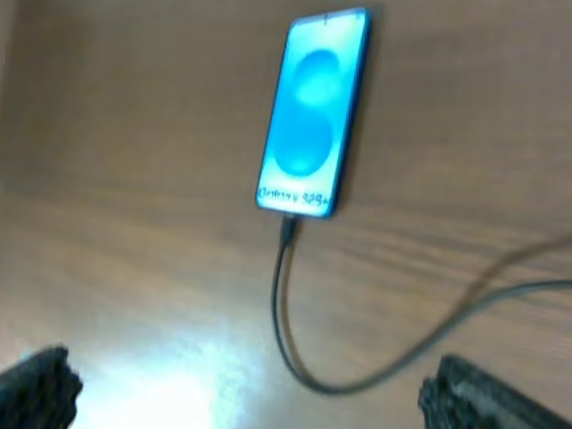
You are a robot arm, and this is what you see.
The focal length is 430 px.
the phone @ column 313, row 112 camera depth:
34 centimeters
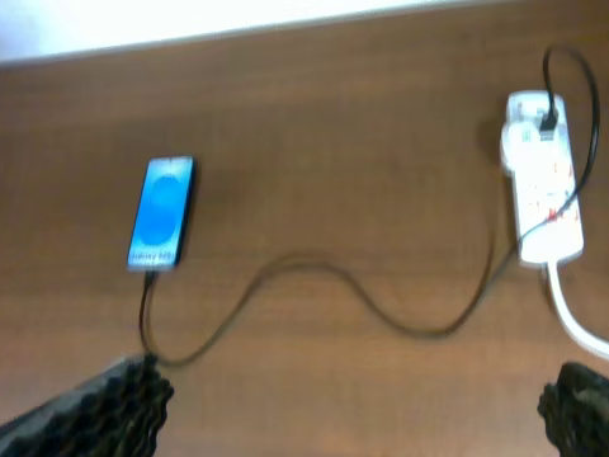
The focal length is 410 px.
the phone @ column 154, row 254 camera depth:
54 centimeters
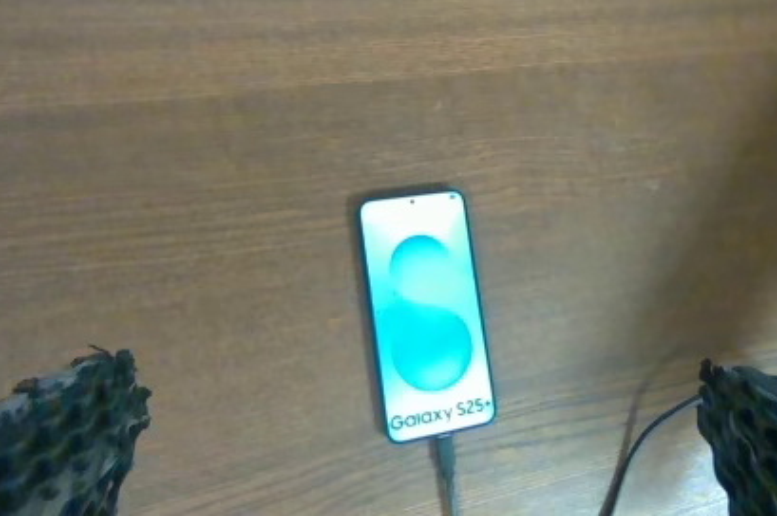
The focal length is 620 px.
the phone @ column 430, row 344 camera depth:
41 centimeters
